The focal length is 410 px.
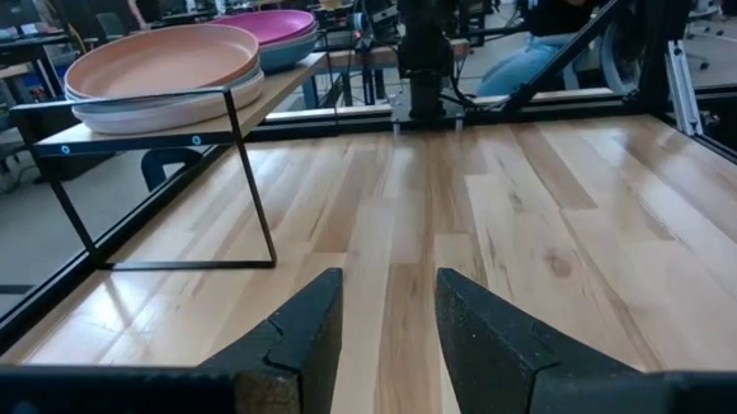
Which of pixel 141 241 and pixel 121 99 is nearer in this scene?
pixel 121 99

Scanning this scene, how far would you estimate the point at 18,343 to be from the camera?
13.68 inches

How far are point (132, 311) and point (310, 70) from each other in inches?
15.33

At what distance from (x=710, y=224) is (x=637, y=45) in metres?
0.431

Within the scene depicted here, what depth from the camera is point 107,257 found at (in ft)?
1.496

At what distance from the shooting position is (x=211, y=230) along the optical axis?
19.50 inches

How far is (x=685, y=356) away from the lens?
0.271 meters

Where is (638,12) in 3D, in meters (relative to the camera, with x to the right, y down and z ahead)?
(0.435, -0.314, 0.674)

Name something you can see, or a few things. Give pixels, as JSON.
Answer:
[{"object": "magenta plate", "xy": [271, 29]}]

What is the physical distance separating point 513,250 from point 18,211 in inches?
134.47

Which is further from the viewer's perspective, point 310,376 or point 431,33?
point 431,33

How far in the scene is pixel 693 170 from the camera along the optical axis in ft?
1.636

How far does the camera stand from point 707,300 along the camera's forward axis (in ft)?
1.026

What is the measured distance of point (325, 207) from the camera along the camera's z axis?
0.516 meters

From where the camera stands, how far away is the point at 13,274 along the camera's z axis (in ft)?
6.557

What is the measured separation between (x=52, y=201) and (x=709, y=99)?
3485 mm

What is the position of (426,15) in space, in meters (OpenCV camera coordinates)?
(0.075, -0.249, 0.541)

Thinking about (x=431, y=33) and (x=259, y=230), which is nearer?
(x=259, y=230)
